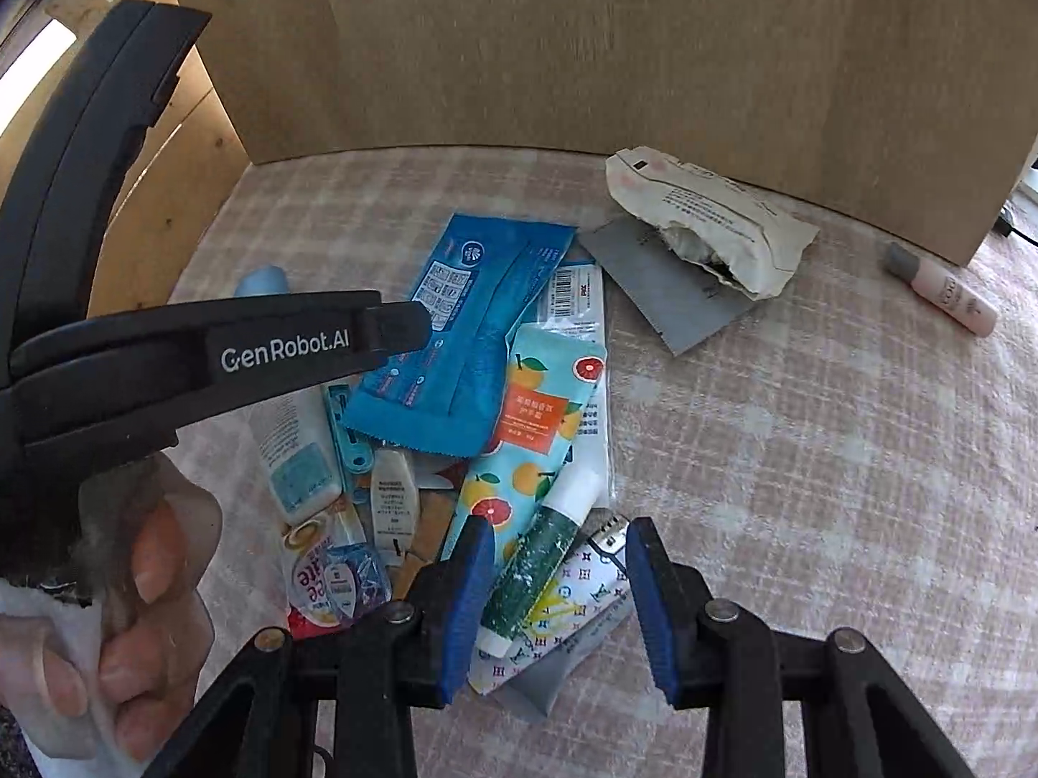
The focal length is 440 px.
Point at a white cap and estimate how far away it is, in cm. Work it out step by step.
Location: (578, 484)
Edge pixels: (561, 514), (590, 464)
Span in pixels = √((590 - 561)² + (514 - 464)²) = 58 px
True span ≈ 2.1 cm
Distance = focal length × true span / span in pixels = 440 × 2.1 / 58 = 15.9 cm
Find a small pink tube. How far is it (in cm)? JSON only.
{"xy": [925, 276], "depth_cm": 15.7}
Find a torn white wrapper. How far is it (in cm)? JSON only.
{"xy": [710, 221], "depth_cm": 16.3}
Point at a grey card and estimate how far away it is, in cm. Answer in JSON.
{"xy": [686, 305], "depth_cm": 17.4}
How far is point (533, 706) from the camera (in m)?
0.14
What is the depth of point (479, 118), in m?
0.23
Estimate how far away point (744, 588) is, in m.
0.14
